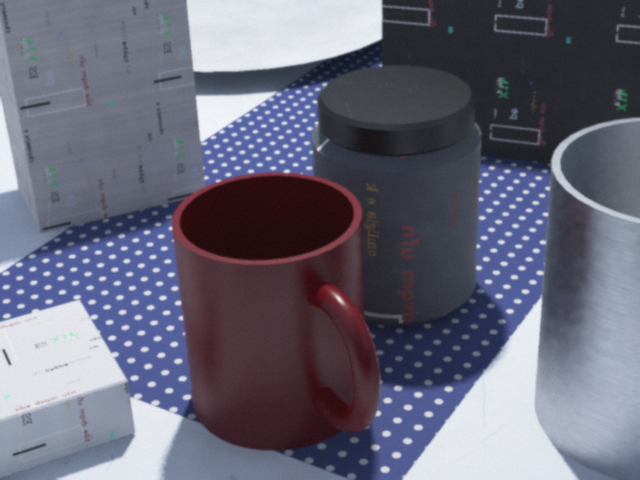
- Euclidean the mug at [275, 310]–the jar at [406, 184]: 96 mm
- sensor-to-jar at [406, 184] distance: 481 mm
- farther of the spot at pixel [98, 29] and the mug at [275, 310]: The spot at pixel [98, 29]
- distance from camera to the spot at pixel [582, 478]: 433 mm
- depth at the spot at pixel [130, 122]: 605 mm
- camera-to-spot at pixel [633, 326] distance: 396 mm
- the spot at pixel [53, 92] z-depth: 580 mm
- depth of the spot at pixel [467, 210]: 504 mm
